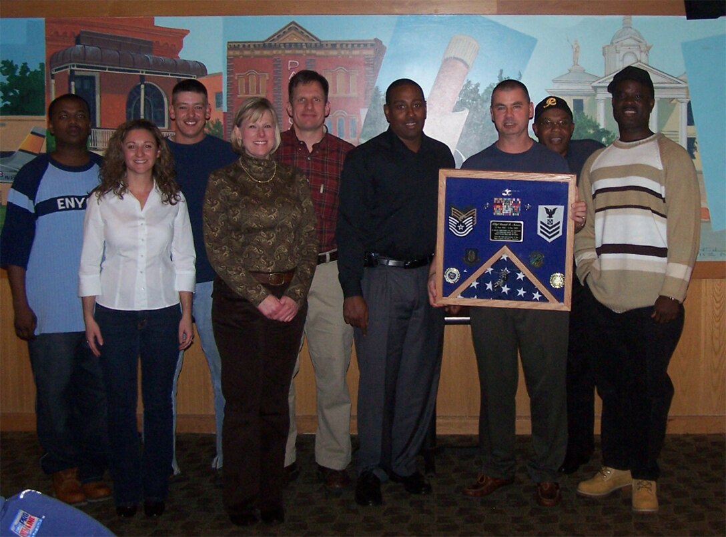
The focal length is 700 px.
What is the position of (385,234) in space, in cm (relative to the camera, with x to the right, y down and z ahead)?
(11, -16, 333)

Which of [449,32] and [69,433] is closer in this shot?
[69,433]

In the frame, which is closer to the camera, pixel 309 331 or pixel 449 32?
pixel 309 331

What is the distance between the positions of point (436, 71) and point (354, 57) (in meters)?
0.51

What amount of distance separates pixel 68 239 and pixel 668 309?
9.29ft

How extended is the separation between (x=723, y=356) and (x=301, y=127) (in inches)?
118

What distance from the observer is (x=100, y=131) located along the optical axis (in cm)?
434

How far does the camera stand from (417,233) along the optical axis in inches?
132

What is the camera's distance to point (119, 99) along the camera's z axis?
433cm

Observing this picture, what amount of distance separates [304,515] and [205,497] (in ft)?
1.80

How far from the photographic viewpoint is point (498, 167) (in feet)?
10.9

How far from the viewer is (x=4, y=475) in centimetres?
376

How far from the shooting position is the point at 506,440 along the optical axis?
3.47 metres

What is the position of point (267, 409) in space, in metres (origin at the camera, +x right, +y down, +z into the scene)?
(-0.42, 0.63, 3.10)

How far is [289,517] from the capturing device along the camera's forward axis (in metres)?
3.26

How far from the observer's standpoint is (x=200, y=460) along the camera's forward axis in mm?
4004

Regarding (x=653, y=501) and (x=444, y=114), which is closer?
(x=653, y=501)

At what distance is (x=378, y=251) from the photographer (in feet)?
11.0

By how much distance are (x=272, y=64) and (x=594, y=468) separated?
9.90 ft

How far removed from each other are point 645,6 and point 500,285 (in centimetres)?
217

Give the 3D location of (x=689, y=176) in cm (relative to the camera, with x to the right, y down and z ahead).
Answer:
(147, -42, 314)
